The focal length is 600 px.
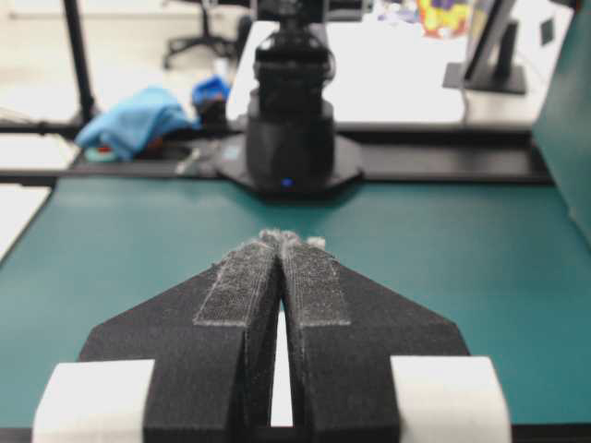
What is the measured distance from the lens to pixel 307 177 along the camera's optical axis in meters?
0.79

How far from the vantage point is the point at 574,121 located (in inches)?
31.13

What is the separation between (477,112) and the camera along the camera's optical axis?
1104mm

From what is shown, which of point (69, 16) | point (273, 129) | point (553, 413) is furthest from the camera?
point (69, 16)

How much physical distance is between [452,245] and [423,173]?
0.17m

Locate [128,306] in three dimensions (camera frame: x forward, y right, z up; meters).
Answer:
(0.596, -0.162, -0.076)

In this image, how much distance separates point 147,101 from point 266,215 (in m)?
0.26

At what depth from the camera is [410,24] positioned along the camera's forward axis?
1698mm

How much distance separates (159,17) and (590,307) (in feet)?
13.84

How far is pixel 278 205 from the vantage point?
77.9cm

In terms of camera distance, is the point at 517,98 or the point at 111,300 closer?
the point at 111,300

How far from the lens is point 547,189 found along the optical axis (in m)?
0.83

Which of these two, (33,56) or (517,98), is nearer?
(517,98)

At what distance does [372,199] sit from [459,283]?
19.7 cm

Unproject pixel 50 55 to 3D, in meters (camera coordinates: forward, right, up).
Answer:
(3.548, -1.429, 1.034)

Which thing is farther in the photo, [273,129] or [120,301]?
[273,129]

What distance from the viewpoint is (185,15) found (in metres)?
4.28

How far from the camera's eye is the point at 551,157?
860 millimetres

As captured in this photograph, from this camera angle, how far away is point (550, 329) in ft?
1.91

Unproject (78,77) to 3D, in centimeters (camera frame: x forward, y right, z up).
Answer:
(91.3, -32.4, 23.2)

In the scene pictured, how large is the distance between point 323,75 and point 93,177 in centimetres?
35.1

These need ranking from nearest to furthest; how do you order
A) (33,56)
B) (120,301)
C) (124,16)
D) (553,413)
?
1. (553,413)
2. (120,301)
3. (33,56)
4. (124,16)

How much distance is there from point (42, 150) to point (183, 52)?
2751mm
